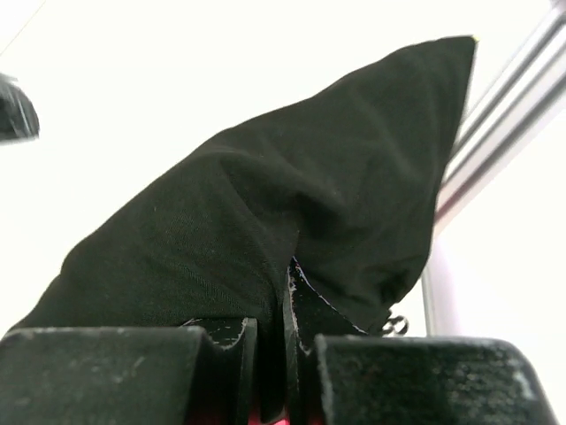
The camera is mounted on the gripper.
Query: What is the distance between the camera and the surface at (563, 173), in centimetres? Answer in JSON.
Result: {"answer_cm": 41.2}
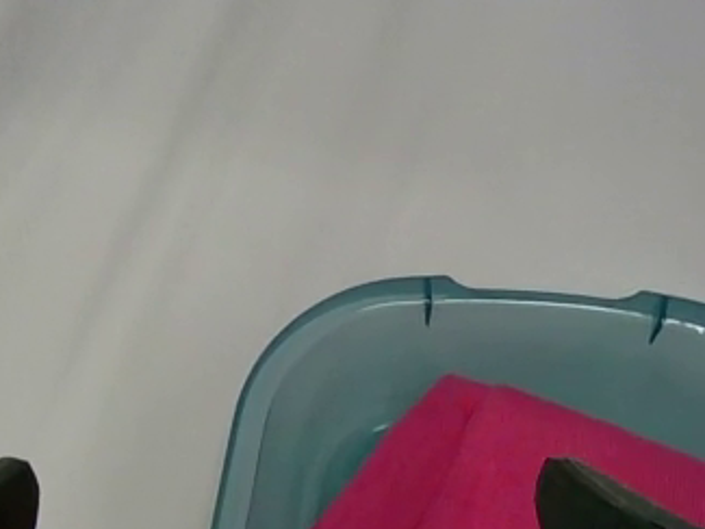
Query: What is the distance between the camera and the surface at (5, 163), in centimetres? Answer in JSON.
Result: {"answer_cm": 52.3}
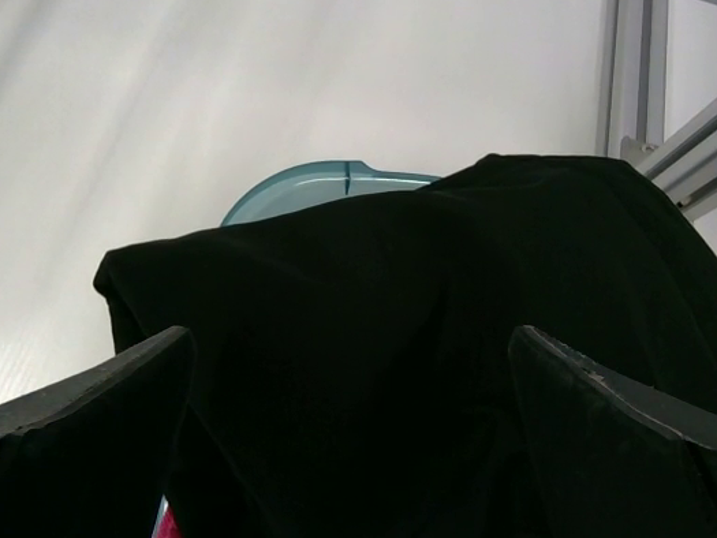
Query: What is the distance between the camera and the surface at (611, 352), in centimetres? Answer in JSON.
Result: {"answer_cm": 20.0}
